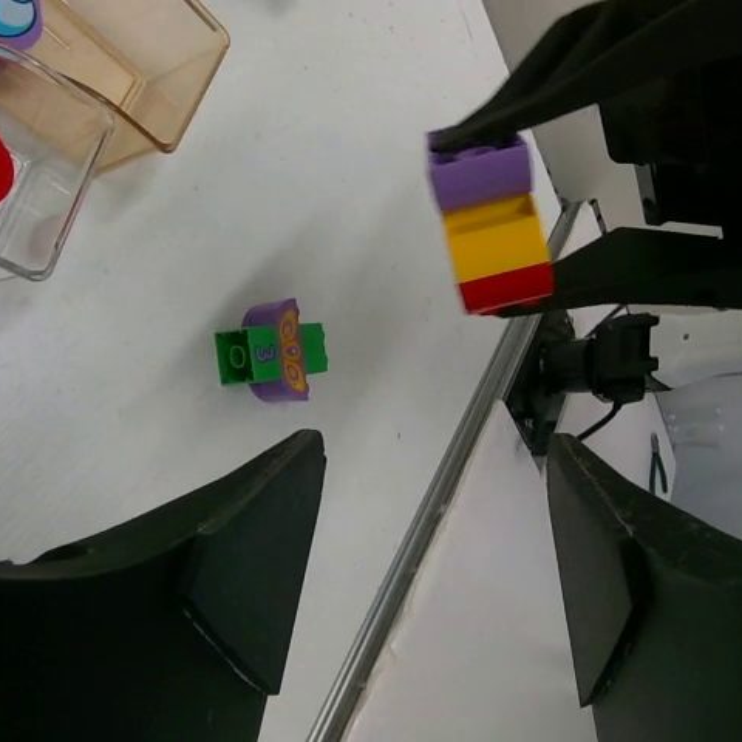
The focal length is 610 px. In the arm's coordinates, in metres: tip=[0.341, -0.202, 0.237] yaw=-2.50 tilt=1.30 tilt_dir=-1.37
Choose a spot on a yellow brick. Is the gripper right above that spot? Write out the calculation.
Yellow brick: pixel (493, 238)
Spot straight below the gripper: (31, 461)
Error right in the picture ≈ 0.035 m
Error up in the picture ≈ 0.066 m
Picture right, in the arm's axes = (cos(yaw), sin(yaw)) = (cos(-2.50), sin(-2.50)) = (-0.801, -0.598)
Picture up, in the arm's axes = (-sin(yaw), cos(yaw)) = (0.598, -0.801)
Move = error right × picture right + error up × picture up = 0.035 × (-0.801, -0.598) + 0.066 × (0.598, -0.801) = (0.011, -0.074) m
New position = tip + move = (0.341, -0.202) + (0.011, -0.074) = (0.352, -0.276) m
Distance to move = √(0.011² + (-0.074)²) = 0.075 m
Lined up (within 0.02 m)? 0.075 ≥ 0.02, so no
